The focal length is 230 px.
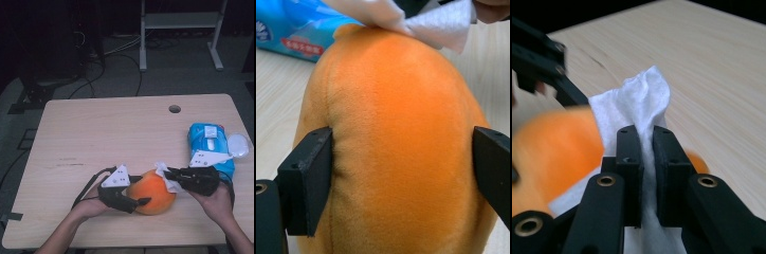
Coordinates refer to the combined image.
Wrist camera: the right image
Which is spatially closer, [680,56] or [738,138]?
[738,138]

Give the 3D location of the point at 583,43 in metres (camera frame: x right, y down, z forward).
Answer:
(-0.112, -0.166, 0.452)

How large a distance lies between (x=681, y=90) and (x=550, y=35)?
33.1 cm

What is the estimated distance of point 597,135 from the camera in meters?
0.121

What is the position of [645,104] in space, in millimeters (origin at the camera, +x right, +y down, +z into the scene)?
(3, -12, 126)

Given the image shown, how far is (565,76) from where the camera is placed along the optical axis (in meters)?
0.173

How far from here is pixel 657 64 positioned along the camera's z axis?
0.385 metres

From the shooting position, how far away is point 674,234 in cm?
8.3

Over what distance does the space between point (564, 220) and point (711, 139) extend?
0.232m

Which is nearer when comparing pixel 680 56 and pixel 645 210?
pixel 645 210

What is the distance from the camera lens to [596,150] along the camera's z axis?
11.5 centimetres

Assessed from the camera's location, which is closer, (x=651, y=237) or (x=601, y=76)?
(x=651, y=237)

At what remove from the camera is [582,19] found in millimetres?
615

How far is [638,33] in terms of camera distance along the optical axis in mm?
477

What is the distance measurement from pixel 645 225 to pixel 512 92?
182mm

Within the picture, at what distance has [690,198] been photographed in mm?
67

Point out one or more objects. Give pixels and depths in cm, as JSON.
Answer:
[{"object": "blurred toy", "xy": [551, 156], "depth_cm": 11.1}, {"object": "wipe", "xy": [636, 100], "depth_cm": 12.9}]

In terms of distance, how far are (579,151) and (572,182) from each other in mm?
16
